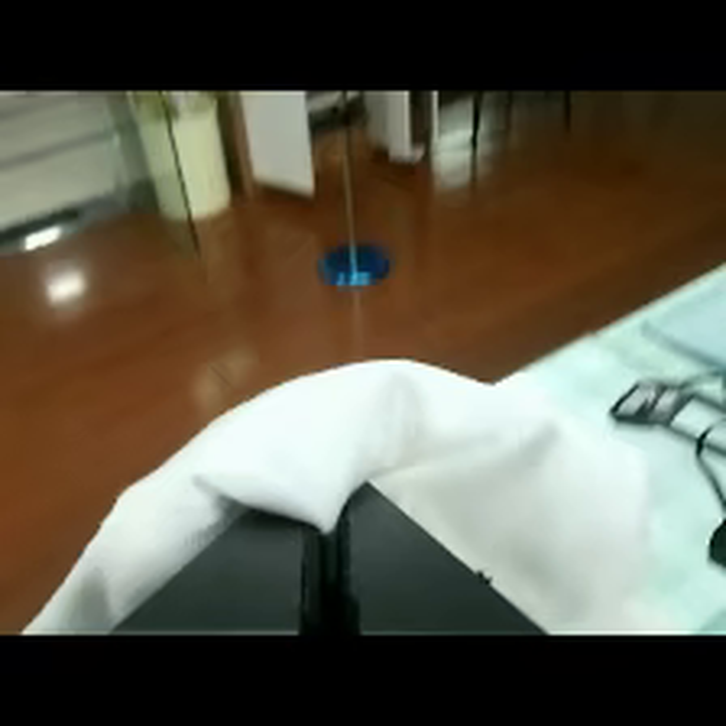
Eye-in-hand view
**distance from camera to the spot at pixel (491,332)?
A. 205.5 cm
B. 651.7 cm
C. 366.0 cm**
A

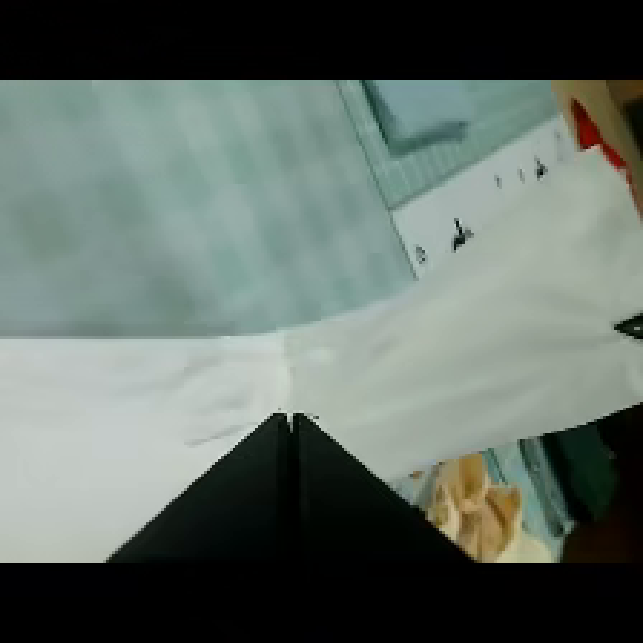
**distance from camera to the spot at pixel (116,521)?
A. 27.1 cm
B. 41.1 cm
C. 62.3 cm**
B

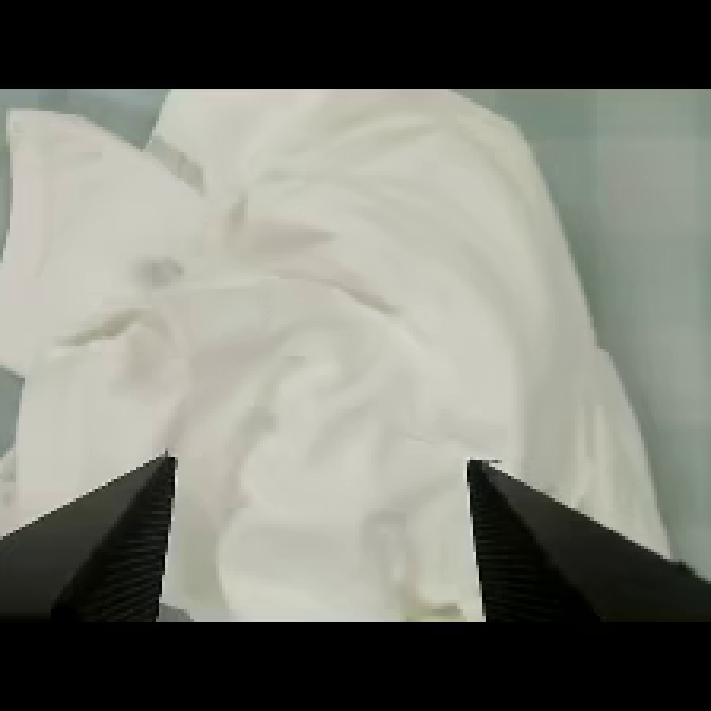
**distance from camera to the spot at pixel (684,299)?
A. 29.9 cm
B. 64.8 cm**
A

